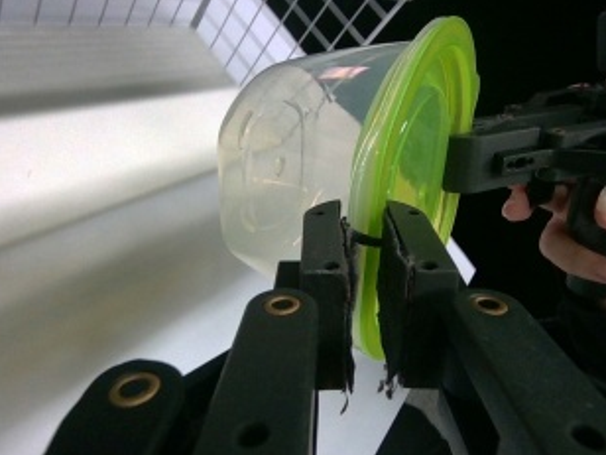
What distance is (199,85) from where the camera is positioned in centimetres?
39.5

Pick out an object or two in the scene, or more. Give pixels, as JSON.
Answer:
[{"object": "clear tub", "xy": [292, 174]}]

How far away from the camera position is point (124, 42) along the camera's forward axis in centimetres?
36.6

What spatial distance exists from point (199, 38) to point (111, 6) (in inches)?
3.27

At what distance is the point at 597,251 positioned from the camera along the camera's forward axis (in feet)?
0.715

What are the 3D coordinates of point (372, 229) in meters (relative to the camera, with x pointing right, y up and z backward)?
(0.017, 0.000, -0.106)

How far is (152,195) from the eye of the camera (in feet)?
1.053

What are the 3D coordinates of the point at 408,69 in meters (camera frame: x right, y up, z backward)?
(0.027, 0.040, -0.108)

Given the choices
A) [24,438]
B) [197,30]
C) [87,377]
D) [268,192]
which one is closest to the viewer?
[268,192]

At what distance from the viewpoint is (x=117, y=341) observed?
255 mm

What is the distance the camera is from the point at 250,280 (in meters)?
0.335

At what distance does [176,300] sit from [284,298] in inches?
9.27

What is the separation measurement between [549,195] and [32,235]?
28.3 centimetres

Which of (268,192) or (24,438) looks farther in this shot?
(24,438)

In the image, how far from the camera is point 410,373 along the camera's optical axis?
0.264 ft

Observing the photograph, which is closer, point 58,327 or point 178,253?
point 58,327

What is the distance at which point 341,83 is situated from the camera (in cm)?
13.8

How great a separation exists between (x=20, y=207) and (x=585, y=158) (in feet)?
0.948
